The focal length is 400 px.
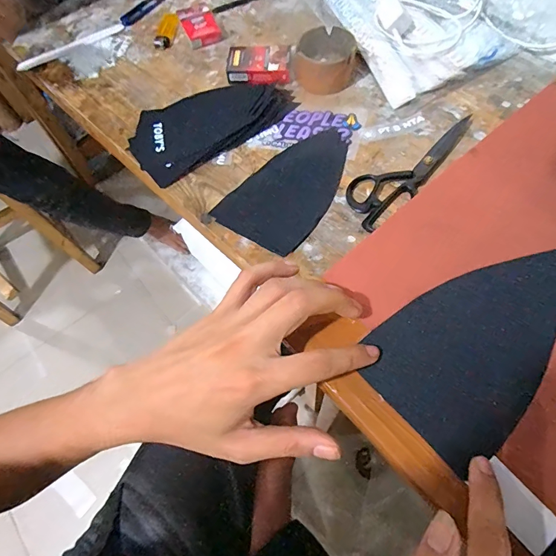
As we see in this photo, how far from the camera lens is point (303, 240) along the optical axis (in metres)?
0.476

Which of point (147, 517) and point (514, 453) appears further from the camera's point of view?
point (147, 517)

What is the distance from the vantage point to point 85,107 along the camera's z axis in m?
0.594

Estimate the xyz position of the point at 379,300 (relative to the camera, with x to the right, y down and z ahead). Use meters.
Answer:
(0.073, 0.016, 0.285)

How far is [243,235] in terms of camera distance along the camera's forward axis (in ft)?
1.595

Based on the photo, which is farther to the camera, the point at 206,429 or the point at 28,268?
the point at 28,268

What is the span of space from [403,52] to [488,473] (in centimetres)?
56.1

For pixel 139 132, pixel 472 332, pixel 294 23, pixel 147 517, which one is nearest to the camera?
pixel 472 332

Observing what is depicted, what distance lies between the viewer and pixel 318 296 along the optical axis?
24.7 cm

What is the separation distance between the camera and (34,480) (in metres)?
0.353

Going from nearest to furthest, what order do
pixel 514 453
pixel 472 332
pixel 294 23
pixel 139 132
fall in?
pixel 514 453
pixel 472 332
pixel 139 132
pixel 294 23

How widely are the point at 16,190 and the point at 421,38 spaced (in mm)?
1110

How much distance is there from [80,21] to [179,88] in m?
0.253

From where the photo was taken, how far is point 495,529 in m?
0.205

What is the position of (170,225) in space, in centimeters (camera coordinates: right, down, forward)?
(-33.1, -16.1, 123.4)

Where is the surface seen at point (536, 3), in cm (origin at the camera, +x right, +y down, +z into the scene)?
(35.8, -38.0, 54.6)

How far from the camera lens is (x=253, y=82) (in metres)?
0.582

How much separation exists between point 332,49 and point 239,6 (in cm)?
20.8

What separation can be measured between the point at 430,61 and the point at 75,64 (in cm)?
53.5

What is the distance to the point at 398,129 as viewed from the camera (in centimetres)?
54.0

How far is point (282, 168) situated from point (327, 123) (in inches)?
3.92

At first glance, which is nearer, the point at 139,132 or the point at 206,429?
the point at 206,429

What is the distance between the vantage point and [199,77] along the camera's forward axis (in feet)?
2.004
